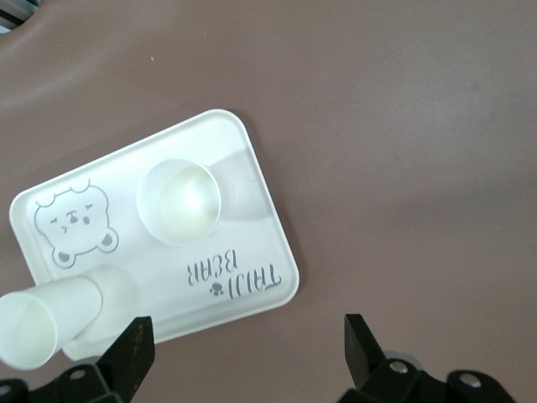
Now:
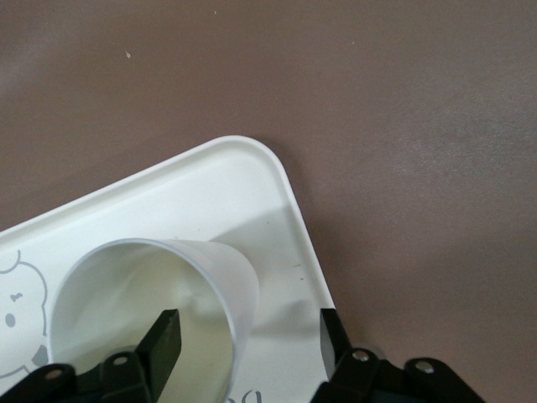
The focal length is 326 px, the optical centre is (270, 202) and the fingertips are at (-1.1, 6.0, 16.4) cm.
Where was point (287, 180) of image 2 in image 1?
[247, 134]
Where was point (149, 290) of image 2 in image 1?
[174, 193]
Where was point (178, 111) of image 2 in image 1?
[184, 94]
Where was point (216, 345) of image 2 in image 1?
[210, 223]
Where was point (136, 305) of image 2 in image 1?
[167, 204]
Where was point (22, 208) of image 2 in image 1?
[88, 153]
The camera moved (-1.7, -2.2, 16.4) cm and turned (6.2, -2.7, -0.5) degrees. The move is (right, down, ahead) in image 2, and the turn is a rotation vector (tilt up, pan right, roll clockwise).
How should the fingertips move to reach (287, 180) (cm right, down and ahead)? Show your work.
Match in image 1: (247, 134)
Lens distortion: small, but there's too little parallax to triangulate reliably
Depth ~ 18.4 cm
Right of the camera = (x - centre x) * depth / focal length = (287 - 270) * 18.4 / 326 = 1.0 cm
Down from the camera = (y - centre y) * depth / focal length = (180 - 202) * 18.4 / 326 = -1.2 cm
Offset = (right, down, depth) - fingertips = (1.0, -1.2, 18.4) - (-1.1, 6.0, 16.4) = (2.1, -7.2, 2.0) cm
Between the fingers? no
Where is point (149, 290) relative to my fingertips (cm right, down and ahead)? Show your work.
Match in image 1: (174, 193)
Lens distortion: small
Corrected for the turn = (174, 193) rotated by (-6.2, 2.7, 0.5) degrees = (190, 227)
Disparity in y = 227 - 290 = -63 px
Pixels from centre = 227 - 202 = 25 px
Depth = (focal length * move down - pixels from centre * move ahead) / disparity = (326 * (-2.2) - 25 * 16.4) / (-63) = (-717.2 - 410) / (-63) = -1127.2 / (-63) = 17.9 cm
Right of the camera = (x - centre x) * depth / focal length = (149 - 270) * 17.9 / 326 = -6.6 cm
Down from the camera = (y - centre y) * depth / focal length = (290 - 202) * 17.9 / 326 = 4.8 cm
Offset = (right, down, depth) - fingertips = (-6.6, 4.8, 17.9) - (-1.1, 6.0, 16.4) = (-5.5, -1.2, 1.5) cm
Between the fingers? no
